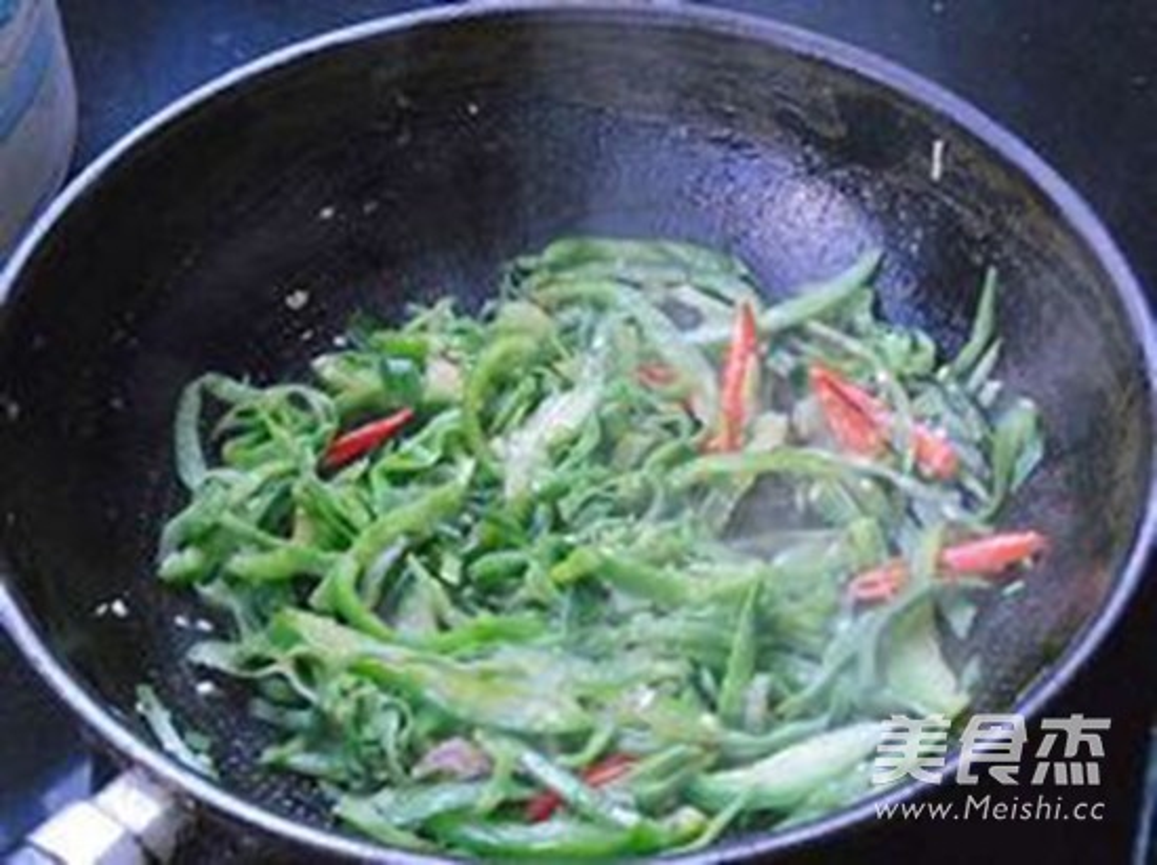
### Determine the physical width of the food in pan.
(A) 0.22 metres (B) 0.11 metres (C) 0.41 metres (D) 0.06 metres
(A) 0.22 metres

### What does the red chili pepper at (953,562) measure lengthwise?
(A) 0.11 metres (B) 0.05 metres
(B) 0.05 metres

